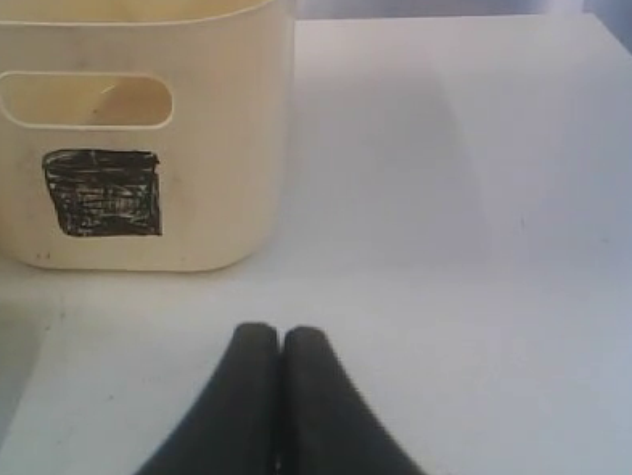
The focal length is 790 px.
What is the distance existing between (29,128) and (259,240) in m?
0.133

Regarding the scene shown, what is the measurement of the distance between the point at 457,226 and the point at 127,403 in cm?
21.0

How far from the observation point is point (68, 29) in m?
0.296

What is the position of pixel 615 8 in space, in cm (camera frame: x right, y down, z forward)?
(28.7, -22.0, 76.4)

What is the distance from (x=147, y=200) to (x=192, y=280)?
0.203 ft

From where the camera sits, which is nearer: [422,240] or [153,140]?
[153,140]

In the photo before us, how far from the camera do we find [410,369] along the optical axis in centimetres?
37.0

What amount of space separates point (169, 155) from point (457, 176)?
0.706 feet

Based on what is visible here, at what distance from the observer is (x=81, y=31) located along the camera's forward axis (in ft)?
0.968

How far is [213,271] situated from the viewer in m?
0.422

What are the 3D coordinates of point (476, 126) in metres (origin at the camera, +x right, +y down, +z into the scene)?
(0.112, -0.078, 0.554)

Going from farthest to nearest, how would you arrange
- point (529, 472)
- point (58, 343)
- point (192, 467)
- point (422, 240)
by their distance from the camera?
1. point (422, 240)
2. point (58, 343)
3. point (529, 472)
4. point (192, 467)

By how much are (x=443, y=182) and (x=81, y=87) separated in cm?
26.7

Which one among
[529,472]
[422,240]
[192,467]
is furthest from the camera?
[422,240]

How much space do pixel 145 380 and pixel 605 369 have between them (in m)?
0.207

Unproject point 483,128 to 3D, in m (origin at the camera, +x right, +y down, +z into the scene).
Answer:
(0.116, -0.076, 0.552)

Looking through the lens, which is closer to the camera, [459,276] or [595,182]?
[459,276]

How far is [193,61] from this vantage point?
0.312 meters

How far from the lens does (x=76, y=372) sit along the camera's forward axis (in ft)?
1.197

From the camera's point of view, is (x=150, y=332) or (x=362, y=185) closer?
(x=150, y=332)

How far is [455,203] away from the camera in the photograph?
476mm

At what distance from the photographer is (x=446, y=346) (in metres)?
0.381

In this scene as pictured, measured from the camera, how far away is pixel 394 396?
0.357 meters
